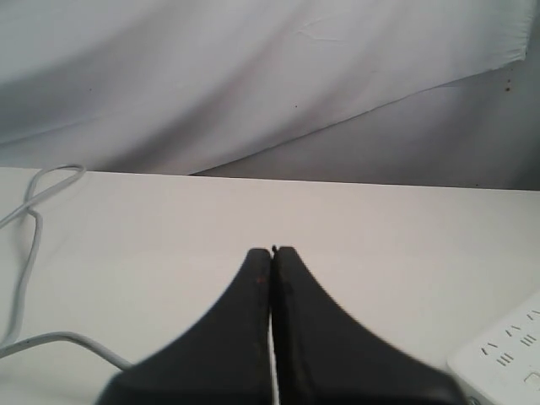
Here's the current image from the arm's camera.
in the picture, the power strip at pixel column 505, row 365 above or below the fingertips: below
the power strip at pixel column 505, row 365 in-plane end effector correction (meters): right: 0.20, then down: 0.19
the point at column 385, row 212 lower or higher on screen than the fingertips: higher
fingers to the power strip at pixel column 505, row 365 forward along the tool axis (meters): 0.17
